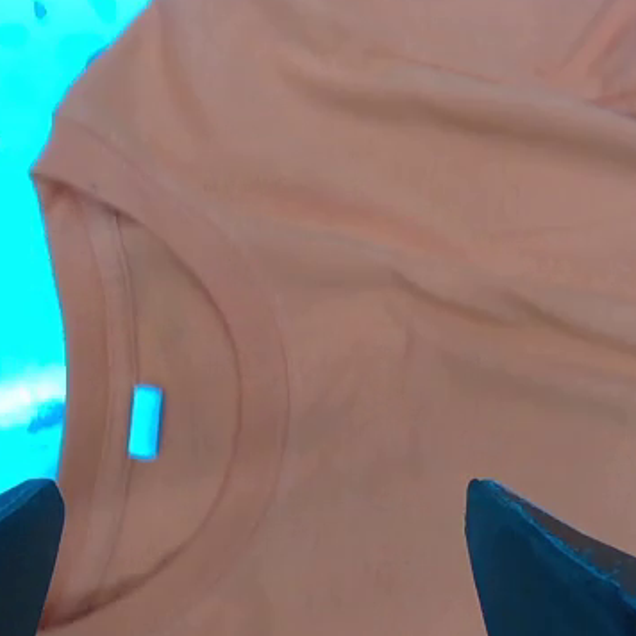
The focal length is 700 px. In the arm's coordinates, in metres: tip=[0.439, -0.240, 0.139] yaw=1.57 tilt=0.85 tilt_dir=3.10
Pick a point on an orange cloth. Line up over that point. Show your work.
Orange cloth: at (417, 225)
Going straight down, the gripper lands at: (255, 443)
Offset right in the image ≈ 0.065 m
Offset up in the image ≈ 0.088 m
Image right, in the arm's axes = (cos(yaw), sin(yaw)) = (cos(1.57), sin(1.57)) = (0.001, 1.000)
Image up, in the arm's axes = (-sin(yaw), cos(yaw)) = (-1.000, 0.001)
Move = offset right * image right + offset up * image up = 0.065 * (0.001, 1.000) + 0.088 * (-1.000, 0.001) = (-0.088, 0.065) m
Goal = tip + move = (0.439, -0.240) + (-0.088, 0.065) = (0.351, -0.175) m
Distance to move = sqrt((-0.088)^2 + 0.065^2) = 0.109 m
Already lined up (within 0.02 m)? 0.109 >= 0.02, so no
